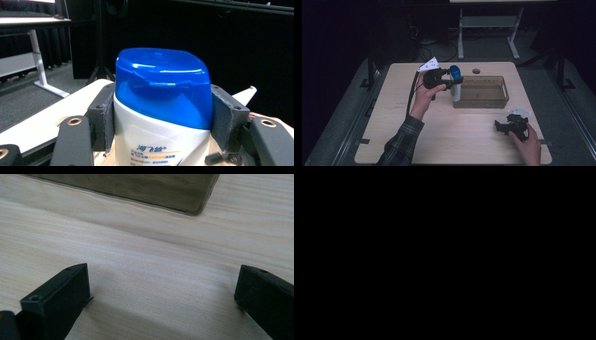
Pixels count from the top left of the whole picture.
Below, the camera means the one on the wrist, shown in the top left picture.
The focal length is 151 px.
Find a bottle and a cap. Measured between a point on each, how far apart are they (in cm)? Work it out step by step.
Bottle: pixel (156, 145), depth ≈ 7.3 cm
Cap: pixel (163, 85), depth ≈ 6.7 cm
Gap in the image plane ≈ 2.9 cm
Depth gap = 7.3 - 6.7 = 0.6 cm
Distance = sqrt(gap in the image plane^2 + depth gap^2) = sqrt(2.9^2 + 0.6^2) = 3.0 cm
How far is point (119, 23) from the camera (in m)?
1.314
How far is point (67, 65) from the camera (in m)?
2.112
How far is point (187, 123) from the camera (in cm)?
7.3
